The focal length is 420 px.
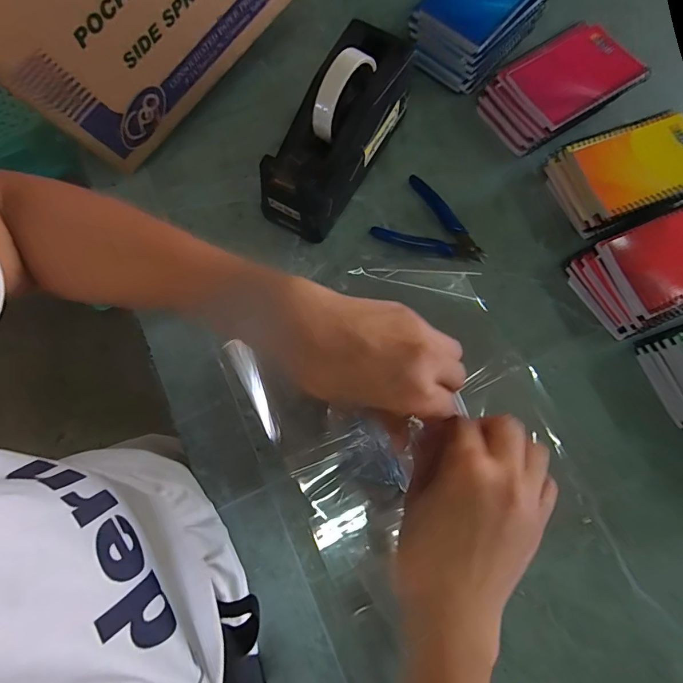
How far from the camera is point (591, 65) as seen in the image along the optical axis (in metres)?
0.475

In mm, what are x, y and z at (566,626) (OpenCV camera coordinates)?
(199, 253, 371)

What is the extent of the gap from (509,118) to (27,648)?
594 mm

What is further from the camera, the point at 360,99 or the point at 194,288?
the point at 360,99

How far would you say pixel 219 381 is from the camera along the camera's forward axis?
0.427 m

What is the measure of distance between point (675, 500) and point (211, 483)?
0.451 metres

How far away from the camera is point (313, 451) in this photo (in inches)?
16.21

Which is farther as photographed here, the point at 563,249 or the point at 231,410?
the point at 563,249

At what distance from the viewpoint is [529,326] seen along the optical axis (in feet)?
1.452

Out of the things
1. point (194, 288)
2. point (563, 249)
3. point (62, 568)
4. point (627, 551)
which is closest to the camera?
point (62, 568)

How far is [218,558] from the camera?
346 mm

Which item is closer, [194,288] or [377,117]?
[194,288]

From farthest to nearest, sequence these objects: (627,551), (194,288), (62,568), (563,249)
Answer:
1. (563,249)
2. (627,551)
3. (194,288)
4. (62,568)

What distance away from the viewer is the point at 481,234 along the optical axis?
476 mm

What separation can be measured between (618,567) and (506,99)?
502mm

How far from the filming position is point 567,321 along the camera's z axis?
0.447m

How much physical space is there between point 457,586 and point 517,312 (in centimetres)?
31.8

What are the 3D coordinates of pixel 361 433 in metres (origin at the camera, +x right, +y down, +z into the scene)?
(0.019, 0.090, 0.409)

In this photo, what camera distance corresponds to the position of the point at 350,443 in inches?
16.12

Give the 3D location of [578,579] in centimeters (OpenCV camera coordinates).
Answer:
(21.6, 21.7, 38.2)

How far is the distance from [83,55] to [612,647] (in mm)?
695

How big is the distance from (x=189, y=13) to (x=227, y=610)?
530 millimetres

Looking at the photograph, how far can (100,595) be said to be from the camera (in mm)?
190
